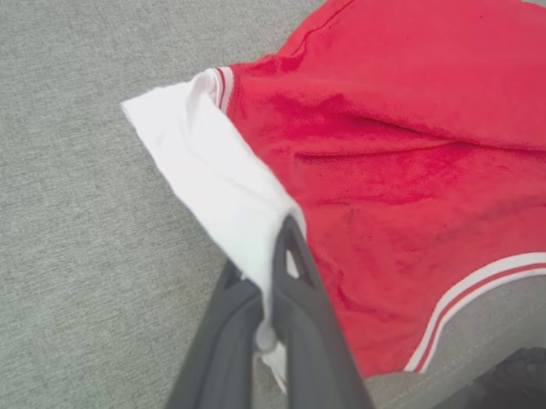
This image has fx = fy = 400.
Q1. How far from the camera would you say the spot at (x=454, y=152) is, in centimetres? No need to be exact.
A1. Approximately 26 centimetres

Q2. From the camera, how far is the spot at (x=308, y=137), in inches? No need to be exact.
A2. Approximately 9 inches

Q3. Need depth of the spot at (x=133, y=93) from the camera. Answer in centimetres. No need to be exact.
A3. Approximately 22 centimetres

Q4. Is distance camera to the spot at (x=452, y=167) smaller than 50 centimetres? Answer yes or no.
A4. Yes

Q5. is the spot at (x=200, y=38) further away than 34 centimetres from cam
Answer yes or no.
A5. No

